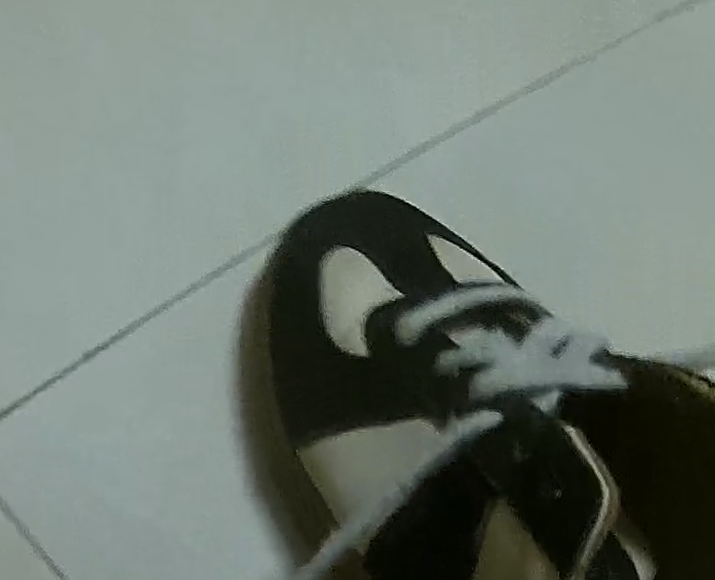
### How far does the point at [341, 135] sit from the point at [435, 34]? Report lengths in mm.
about 136 mm

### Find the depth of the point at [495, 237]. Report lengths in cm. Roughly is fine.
about 34 cm

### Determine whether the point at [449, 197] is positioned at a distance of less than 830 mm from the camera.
yes

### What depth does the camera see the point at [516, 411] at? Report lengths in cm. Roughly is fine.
about 18 cm

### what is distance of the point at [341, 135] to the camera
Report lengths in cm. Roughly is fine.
about 36 cm

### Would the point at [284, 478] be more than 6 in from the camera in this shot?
yes

